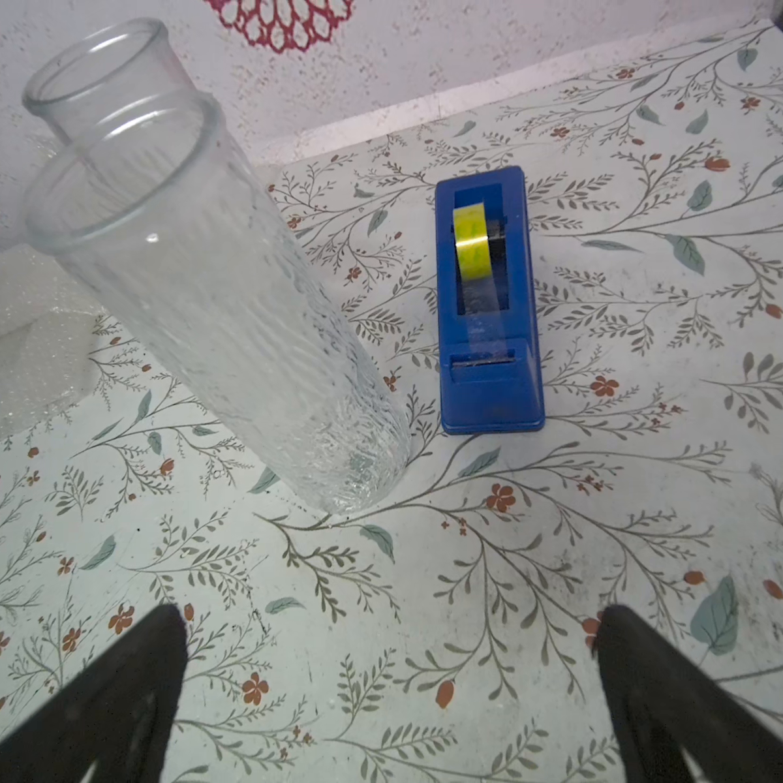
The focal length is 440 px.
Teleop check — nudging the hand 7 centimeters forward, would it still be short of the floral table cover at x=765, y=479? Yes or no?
Yes.
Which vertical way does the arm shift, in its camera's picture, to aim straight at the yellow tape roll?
Up.
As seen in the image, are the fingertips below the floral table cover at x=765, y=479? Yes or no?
Yes.
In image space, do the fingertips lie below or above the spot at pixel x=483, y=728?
Above.
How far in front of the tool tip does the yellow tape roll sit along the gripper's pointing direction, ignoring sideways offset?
Approx. 20.5 centimeters.
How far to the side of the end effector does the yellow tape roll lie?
Right by 4.2 centimeters.
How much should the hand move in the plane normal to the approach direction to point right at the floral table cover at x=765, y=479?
Right by 18.6 centimeters, down by 5.0 centimeters.
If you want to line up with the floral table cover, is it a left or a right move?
Right.
